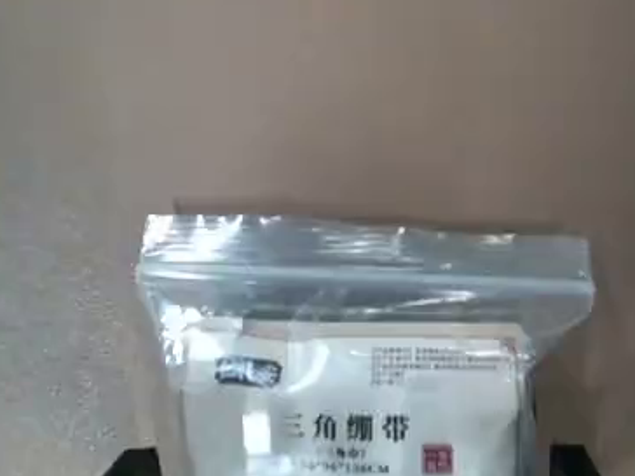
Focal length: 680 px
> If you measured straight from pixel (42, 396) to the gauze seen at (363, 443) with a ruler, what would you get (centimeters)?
Approx. 7.8 centimeters
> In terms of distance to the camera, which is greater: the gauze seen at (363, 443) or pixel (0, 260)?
Pixel (0, 260)
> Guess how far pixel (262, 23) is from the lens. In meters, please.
Approx. 0.139 meters
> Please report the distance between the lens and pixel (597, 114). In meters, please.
Approx. 0.132 meters
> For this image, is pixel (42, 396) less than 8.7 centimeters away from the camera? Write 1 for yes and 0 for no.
0
